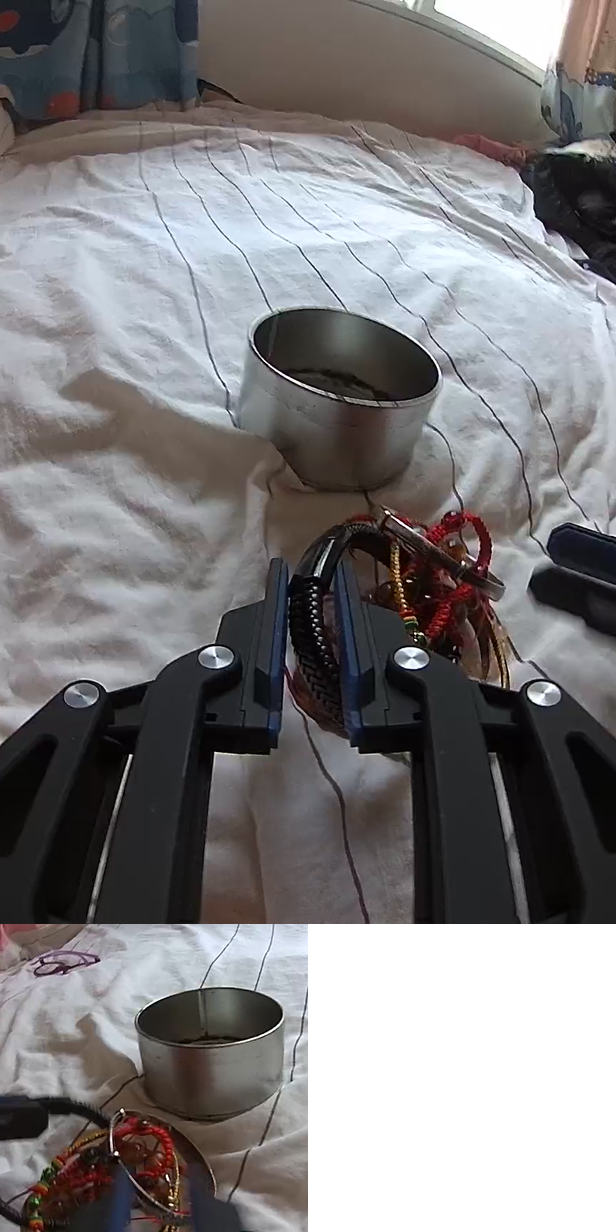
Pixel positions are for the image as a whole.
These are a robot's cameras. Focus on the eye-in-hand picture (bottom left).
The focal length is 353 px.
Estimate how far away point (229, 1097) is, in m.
0.20
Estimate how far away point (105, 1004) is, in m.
0.31
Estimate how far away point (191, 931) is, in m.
0.49
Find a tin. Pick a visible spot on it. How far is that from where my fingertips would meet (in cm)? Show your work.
Where the fingertips would meet: pixel (161, 1188), depth ≈ 12.9 cm
Tin: pixel (211, 1050), depth ≈ 18.6 cm
Ahead = object depth − fingertip depth = 18.6 − 12.9 = 5.7 cm
Right of the fingertips ≈ 2.7 cm
Down from the fingertips ≈ -5.8 cm
Straight-line distance = √(ahead² + right² + down²) = √(5.7² + 2.7² + (-5.8)²) = 8.6 cm
